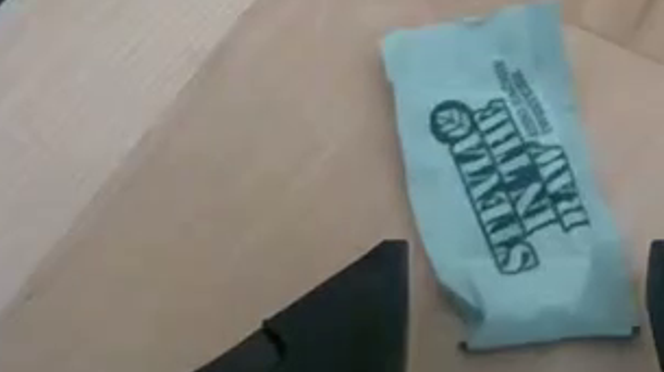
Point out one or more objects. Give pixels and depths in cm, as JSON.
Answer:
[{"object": "light-green wrapped packet", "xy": [501, 177], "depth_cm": 11.6}]

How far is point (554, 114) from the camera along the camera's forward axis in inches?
4.65

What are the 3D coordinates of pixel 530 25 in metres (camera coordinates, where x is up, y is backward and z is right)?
(0.030, -0.125, 0.037)

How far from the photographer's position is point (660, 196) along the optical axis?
0.365 ft

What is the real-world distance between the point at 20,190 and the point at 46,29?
34mm

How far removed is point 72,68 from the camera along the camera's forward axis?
142 mm

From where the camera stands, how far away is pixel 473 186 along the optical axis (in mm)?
117

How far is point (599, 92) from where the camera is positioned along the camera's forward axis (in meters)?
0.120

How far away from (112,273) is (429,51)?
66 millimetres

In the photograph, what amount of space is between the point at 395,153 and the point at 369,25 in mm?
28

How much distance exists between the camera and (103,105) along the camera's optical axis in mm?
137

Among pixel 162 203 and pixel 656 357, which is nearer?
pixel 656 357

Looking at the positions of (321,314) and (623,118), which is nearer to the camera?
(321,314)

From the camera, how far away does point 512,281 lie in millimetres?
109

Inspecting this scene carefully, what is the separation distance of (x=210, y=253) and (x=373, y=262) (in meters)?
0.037

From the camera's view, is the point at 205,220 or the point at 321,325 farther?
the point at 205,220

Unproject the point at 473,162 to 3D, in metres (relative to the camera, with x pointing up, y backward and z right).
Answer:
(0.004, -0.118, 0.024)

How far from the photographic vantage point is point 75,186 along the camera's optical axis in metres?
0.132
